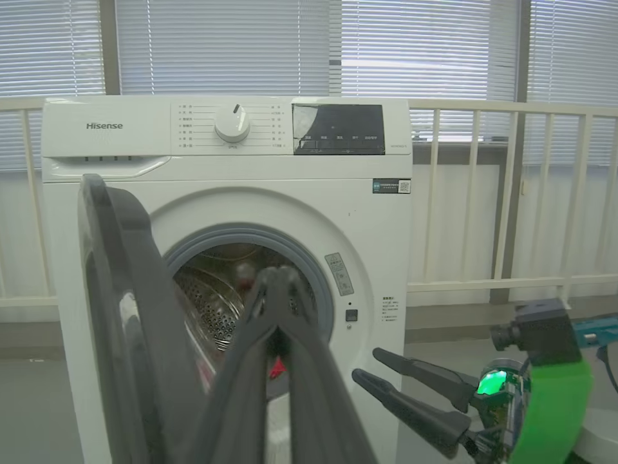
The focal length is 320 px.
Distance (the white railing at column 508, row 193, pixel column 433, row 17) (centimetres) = 83
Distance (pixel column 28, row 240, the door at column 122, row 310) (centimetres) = 135
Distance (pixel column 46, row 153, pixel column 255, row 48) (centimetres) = 101
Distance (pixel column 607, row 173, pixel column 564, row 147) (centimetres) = 25
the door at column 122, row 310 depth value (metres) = 0.14
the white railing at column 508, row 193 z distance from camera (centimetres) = 149
